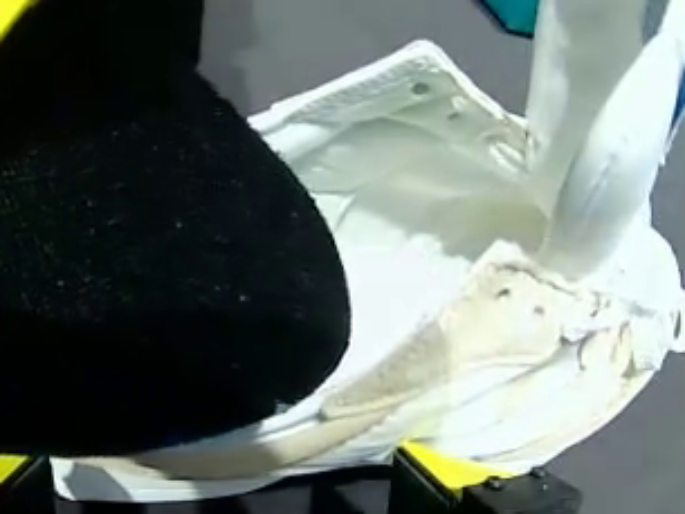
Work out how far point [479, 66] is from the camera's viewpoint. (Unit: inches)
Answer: It's about 12.6 inches away.
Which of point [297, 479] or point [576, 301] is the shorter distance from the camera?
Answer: Looks like point [576, 301].
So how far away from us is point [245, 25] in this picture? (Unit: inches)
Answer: 11.3 inches from the camera.
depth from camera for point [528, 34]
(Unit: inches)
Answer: Close to 14.6 inches.
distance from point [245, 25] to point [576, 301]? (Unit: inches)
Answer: The distance is about 10.7 inches.
